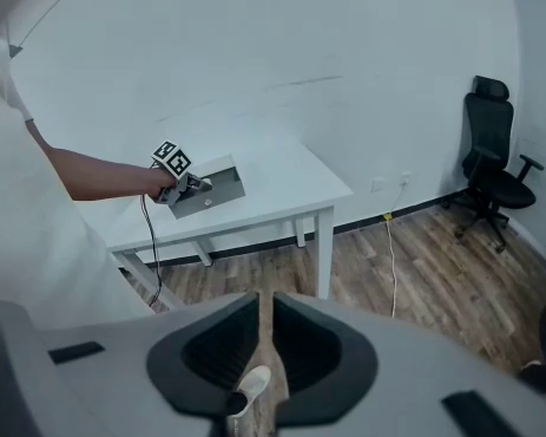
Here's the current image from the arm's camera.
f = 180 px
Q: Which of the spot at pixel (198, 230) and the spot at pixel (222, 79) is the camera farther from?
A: The spot at pixel (222, 79) is the farther one.
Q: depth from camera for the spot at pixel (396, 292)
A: Somewhere near 0.891 meters.
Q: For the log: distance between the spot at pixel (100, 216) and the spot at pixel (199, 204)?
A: That's roughly 1.108 meters.
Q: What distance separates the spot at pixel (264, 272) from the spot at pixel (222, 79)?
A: Straight line: 1.151 meters.
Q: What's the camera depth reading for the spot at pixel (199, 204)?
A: It's about 0.517 meters away.
